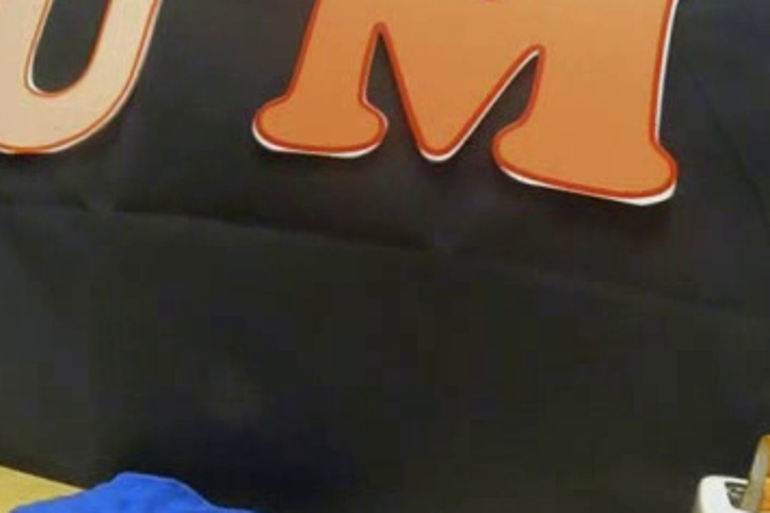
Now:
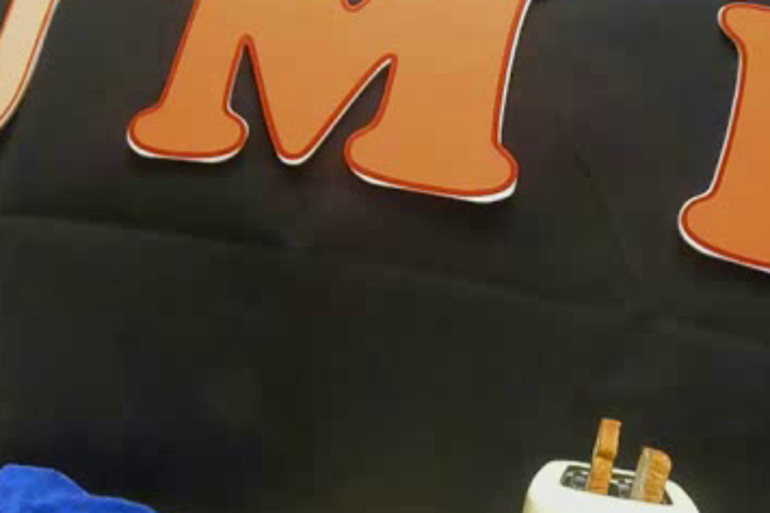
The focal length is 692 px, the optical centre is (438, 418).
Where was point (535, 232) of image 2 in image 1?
[691, 237]
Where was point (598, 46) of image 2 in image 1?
[748, 42]
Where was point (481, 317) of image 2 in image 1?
[639, 325]
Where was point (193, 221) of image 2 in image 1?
[327, 221]
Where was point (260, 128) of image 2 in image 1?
[400, 122]
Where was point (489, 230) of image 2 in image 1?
[646, 234]
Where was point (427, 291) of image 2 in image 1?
[583, 297]
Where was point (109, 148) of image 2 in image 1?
[233, 142]
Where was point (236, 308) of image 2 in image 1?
[378, 313]
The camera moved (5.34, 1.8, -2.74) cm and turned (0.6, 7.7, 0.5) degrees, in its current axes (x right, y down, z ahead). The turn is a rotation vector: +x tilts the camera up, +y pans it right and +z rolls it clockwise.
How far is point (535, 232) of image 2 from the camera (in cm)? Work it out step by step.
In image 1: (691, 237)
Lens distortion: too large to triangulate
Depth: about 57.7 cm
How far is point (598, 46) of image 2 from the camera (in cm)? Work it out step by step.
In image 1: (748, 42)
Lens distortion: too large to triangulate
Depth: about 52.4 cm
